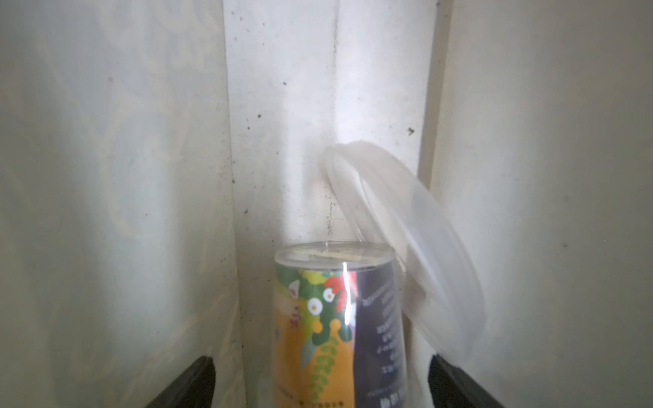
Q: please estimate depth for the surface at (205, 395)
I need it in cm. Return JSON.
A: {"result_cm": 8.3}
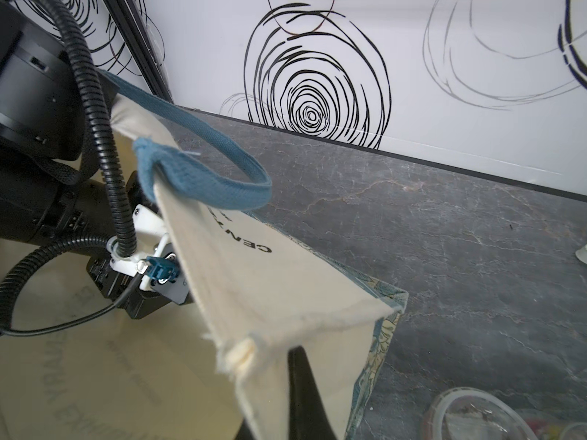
Q: please estimate depth for the surface at (317, 169)
I need it in cm. Return JSON.
A: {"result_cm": 44.2}
